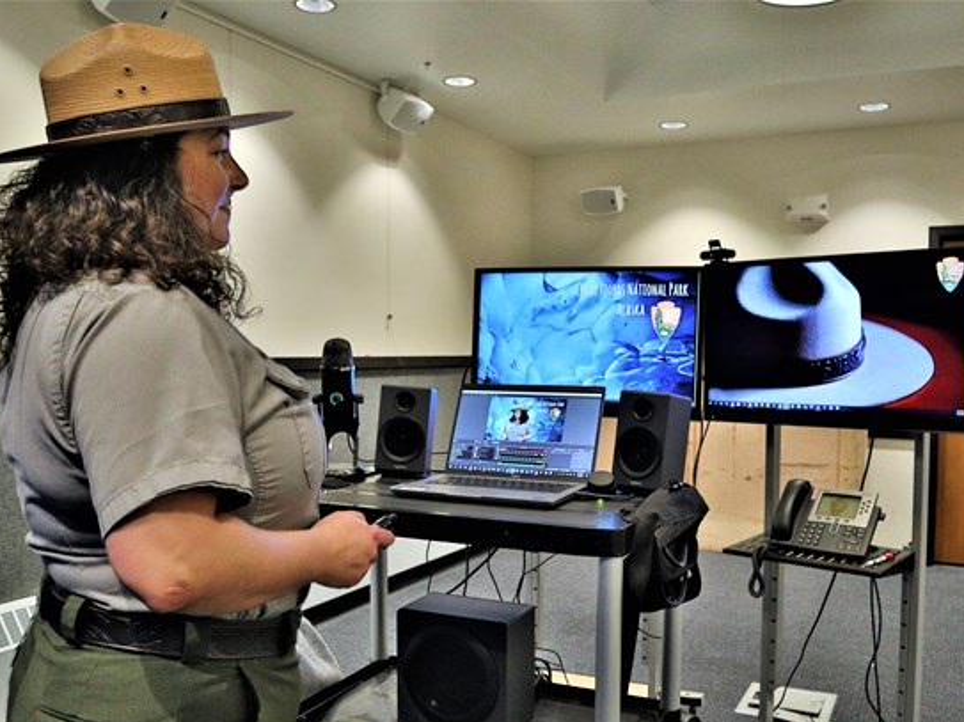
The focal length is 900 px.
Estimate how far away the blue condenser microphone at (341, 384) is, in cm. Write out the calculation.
Opposite edges: (344, 338), (330, 441)
Actual span across the view ~ 26.2 cm
Span in the image = sqrt((344 - 330)**2 + (441 - 338)**2) = 104 px
Distance from the camera = focal length * actual span / span in the image = 900 * 26.2 / 104 = 226.7 cm
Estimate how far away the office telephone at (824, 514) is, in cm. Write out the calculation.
Opposite edges: (774, 510), (876, 529)
Actual span across the view ~ 27.3 cm
Span in the image = sqrt((876 - 774)**2 + (529 - 510)**2) = 104 px
Distance from the camera = focal length * actual span / span in the image = 900 * 27.3 / 104 = 236.2 cm
